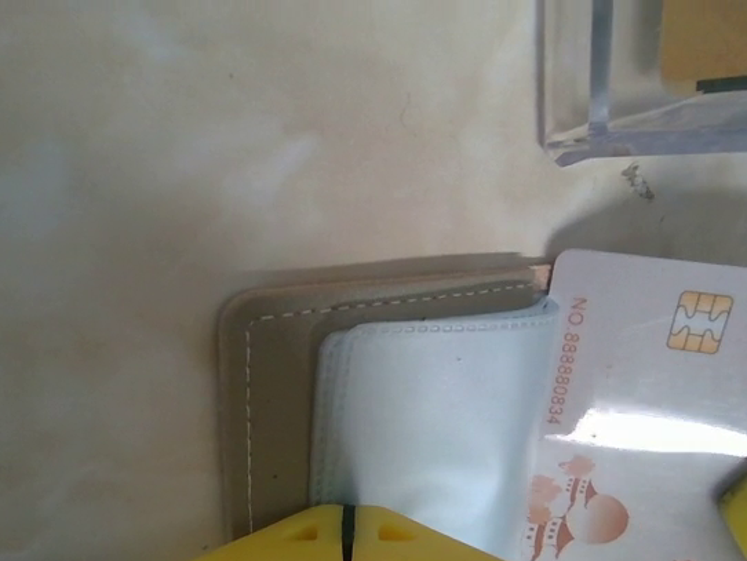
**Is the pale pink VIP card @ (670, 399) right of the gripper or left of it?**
right

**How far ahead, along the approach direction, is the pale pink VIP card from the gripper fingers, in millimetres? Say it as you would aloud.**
nineteen millimetres

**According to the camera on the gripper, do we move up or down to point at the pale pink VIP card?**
up

